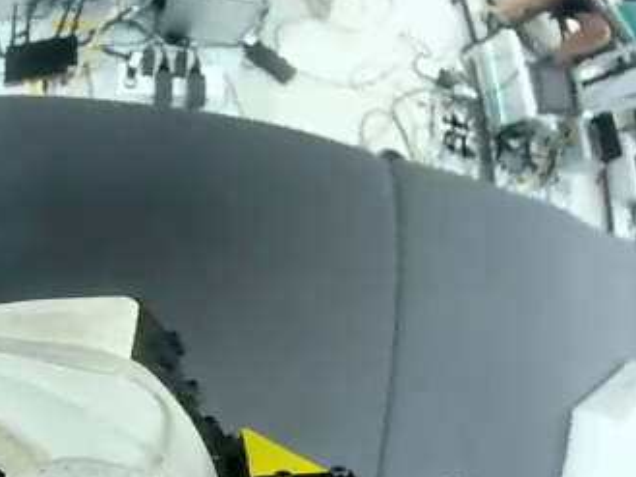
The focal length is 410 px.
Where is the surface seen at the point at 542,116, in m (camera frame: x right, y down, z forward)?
(0.950, -0.504, 1.452)

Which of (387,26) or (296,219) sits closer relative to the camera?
(296,219)

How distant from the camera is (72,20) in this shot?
82.8cm

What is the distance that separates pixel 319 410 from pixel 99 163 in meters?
0.292

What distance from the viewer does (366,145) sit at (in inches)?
54.47

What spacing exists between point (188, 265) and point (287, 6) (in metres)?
1.311

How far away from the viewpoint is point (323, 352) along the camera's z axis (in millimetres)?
363

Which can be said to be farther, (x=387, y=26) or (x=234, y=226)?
(x=387, y=26)

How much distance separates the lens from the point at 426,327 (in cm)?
42.5

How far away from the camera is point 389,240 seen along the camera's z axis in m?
0.412

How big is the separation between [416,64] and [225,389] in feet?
5.218

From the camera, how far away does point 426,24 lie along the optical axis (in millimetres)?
1662

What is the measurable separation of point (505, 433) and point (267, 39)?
49.89 inches

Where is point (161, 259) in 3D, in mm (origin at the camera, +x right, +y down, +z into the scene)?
(-122, 16, 304)

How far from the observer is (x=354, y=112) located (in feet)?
4.534

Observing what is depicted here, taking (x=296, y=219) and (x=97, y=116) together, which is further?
(x=296, y=219)

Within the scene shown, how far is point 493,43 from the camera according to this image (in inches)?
61.76
